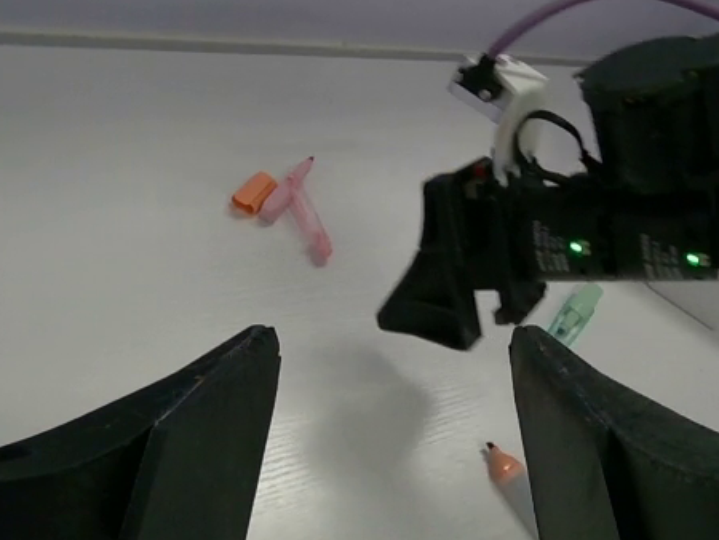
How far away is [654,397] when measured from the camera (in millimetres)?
530

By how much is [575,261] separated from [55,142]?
426mm

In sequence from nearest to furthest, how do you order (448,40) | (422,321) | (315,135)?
(422,321) → (315,135) → (448,40)

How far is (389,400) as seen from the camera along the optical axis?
1.522 ft

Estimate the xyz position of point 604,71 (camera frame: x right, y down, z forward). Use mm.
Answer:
(113, -92, 277)

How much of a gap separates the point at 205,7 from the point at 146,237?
1.017ft

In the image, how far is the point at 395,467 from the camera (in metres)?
0.43

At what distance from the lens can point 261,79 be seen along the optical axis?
0.64m

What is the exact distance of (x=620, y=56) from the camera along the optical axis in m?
0.28

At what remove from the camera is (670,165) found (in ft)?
0.88

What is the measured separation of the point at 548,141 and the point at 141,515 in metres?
0.71

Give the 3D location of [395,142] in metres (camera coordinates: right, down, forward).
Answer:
(0.038, -0.130, 0.640)

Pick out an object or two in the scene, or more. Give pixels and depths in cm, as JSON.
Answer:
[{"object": "green clip", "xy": [580, 305], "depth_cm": 56.3}]

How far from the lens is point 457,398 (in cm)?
47.8

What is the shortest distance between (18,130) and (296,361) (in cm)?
29.7

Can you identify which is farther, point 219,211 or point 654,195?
point 219,211

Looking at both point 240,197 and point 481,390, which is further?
point 240,197

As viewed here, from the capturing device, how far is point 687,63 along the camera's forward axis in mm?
254
